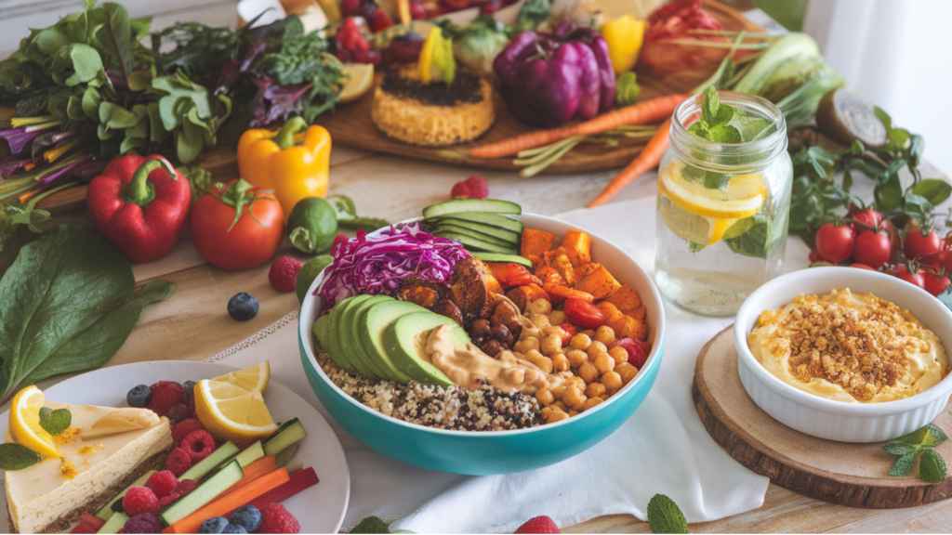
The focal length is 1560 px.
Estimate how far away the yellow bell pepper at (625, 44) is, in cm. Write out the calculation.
Edges: (623, 15), (622, 73)
True span ≈ 5.0 cm
Apparent span = √((623 − 622)² + (73 − 15)²) = 58 px
Distance from the camera = focal length × true span ÷ apparent span = 1560 × 5.0 ÷ 58 = 134.5 cm
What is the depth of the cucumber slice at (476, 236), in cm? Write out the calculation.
Edges: (437, 226), (518, 244)
True span ≈ 5.8 cm
Apparent span = √((518 − 437)² + (244 − 226)²) = 83 px
Distance from the camera = focal length × true span ÷ apparent span = 1560 × 5.8 ÷ 83 = 109.0 cm
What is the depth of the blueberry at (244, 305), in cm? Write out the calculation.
Edges: (227, 306), (259, 306)
True span ≈ 2.3 cm
Apparent span = 259 − 227 = 32 px
Distance from the camera = focal length × true span ÷ apparent span = 1560 × 2.3 ÷ 32 = 112.1 cm
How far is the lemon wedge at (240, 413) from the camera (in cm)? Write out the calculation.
Edges: (195, 406), (277, 426)
True span ≈ 5.5 cm
Apparent span = √((277 − 195)² + (426 − 406)²) = 84 px
Distance from the camera = focal length × true span ÷ apparent span = 1560 × 5.5 ÷ 84 = 102.1 cm
